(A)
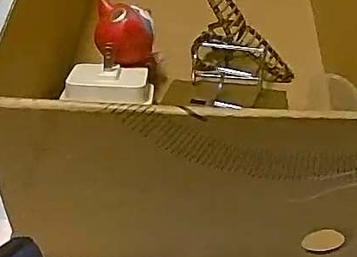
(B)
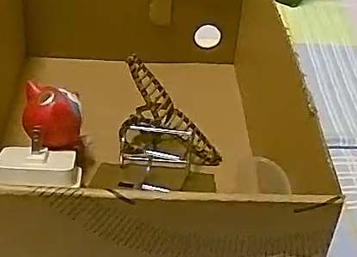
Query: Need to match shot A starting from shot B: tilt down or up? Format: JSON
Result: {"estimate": "down"}
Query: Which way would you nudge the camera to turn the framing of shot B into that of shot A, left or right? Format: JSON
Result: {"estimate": "left"}
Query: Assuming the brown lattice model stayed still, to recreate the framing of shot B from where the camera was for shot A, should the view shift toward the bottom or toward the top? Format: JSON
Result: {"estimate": "toward the top"}
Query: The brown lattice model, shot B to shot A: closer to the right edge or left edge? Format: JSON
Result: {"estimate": "right edge"}
